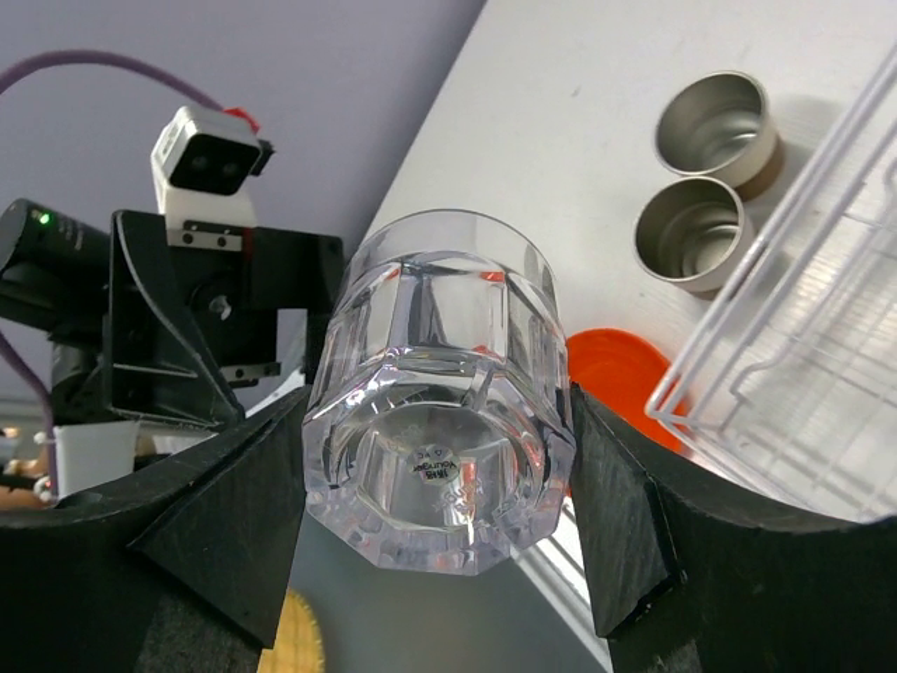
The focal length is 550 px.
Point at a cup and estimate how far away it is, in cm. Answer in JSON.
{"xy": [437, 435], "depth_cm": 12.5}
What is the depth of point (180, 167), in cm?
29.0
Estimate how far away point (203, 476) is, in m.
0.09
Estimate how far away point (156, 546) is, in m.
0.07
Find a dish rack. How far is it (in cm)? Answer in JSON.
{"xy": [786, 370], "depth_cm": 40.0}
